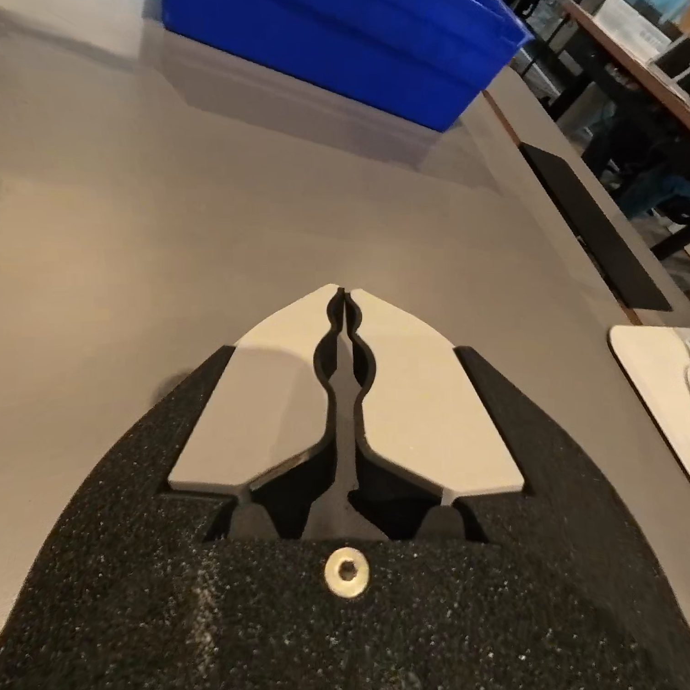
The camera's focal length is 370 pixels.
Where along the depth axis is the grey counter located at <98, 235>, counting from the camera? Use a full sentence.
The depth of the grey counter located at <98, 235> is 16.0 centimetres.
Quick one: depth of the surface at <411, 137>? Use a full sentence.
From the viewpoint of this photo, the surface at <411, 137> is 33.6 centimetres away.
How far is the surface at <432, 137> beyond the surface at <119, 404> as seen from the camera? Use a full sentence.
Along the optical axis, the surface at <432, 137> is offset behind the surface at <119, 404> by 22.1 centimetres.
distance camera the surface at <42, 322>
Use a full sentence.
From the viewpoint of this photo, the surface at <42, 322> is 13.6 centimetres away.
